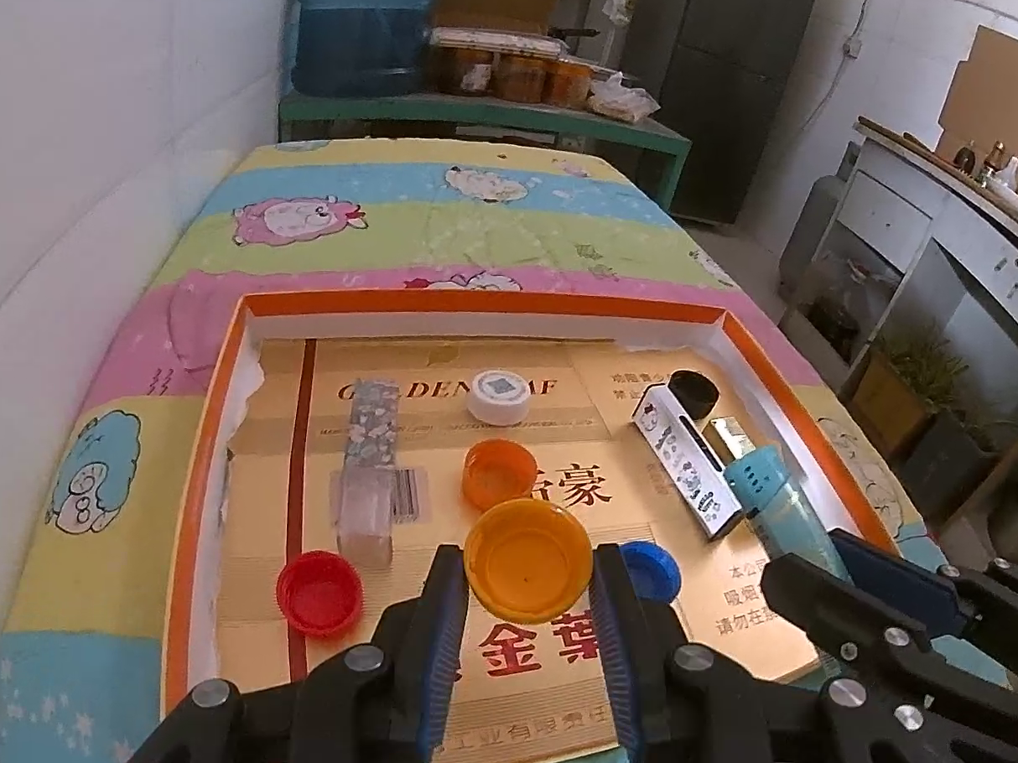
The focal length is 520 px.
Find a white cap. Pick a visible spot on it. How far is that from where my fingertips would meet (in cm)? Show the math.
Where the fingertips would meet: pixel (529, 561), depth ≈ 13.1 cm
White cap: pixel (501, 395), depth ≈ 24.4 cm
Forward = object depth - fingertip depth = 24.4 - 13.1 = 11.3 cm
Right of the fingertips ≈ -1.3 cm
Down from the fingertips ≈ -5.0 cm
Total distance = √(forward² + right² + down²) = √(11.3² + (-1.3)² + (-5.0)²) = 12.4 cm
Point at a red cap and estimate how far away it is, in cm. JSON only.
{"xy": [319, 592], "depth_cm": 16.6}
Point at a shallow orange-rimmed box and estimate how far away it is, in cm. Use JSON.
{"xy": [301, 315], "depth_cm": 25.4}
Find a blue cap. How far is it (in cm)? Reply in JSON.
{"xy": [655, 576], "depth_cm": 19.4}
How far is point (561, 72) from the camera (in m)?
0.852
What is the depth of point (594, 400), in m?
0.275
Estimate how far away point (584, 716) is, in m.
0.158
